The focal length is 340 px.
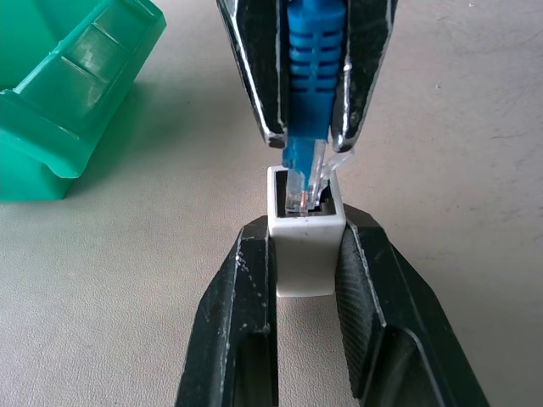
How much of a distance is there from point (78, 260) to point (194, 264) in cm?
4.2

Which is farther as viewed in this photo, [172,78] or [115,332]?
[172,78]

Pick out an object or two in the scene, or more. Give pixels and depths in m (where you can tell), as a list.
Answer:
- white coupler [304, 246]: 0.082 m
- blue cable [307, 68]

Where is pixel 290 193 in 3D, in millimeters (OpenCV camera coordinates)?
(4, -2, 77)

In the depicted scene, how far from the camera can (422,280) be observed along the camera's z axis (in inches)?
2.56

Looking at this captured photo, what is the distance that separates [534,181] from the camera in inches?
4.63

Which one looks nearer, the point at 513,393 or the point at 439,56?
the point at 513,393

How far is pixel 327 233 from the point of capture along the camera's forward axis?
0.079m

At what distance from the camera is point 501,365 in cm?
7.9

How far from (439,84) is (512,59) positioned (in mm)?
45

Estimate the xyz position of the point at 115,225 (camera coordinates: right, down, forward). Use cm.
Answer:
(-5.8, 0.8, 12.3)

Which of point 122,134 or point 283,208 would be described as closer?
point 283,208

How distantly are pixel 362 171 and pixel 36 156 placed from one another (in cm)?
11.3

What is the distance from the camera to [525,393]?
0.247 feet

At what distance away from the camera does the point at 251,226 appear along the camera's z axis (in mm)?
85

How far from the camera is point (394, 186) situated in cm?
12.3

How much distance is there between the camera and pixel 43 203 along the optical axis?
0.134m

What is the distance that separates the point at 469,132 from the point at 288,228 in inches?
4.13
